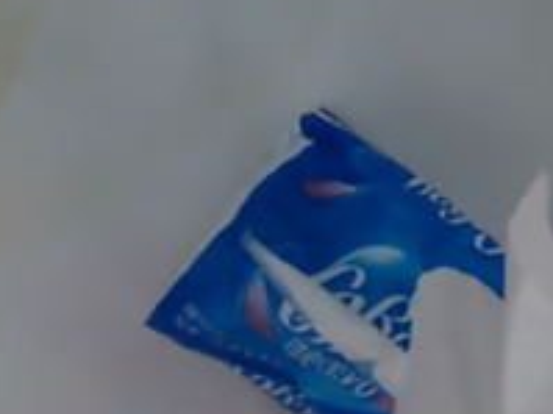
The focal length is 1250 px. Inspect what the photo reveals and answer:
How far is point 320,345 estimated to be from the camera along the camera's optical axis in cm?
43.2

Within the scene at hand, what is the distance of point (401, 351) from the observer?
42.5 centimetres

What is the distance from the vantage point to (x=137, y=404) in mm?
521

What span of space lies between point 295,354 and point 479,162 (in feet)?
0.333

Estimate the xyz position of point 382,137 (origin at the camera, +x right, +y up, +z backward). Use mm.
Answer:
(39, 26, -478)

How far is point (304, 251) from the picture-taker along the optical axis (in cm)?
44.1

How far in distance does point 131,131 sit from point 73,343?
0.290ft

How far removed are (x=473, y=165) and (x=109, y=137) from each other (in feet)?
0.464

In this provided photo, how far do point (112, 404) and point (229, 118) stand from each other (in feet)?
0.411

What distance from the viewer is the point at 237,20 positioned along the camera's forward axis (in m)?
0.486

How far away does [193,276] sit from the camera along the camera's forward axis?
455 millimetres

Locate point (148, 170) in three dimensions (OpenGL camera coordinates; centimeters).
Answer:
(-4.8, 1.4, -50.4)

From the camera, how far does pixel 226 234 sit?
0.452 metres

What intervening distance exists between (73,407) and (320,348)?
138 mm

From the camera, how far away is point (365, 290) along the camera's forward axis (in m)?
0.428

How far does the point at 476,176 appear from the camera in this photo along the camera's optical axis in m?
0.471

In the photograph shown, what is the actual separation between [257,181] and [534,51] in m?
0.113

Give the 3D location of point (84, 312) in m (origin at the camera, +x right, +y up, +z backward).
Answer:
(-0.074, -0.041, -0.520)
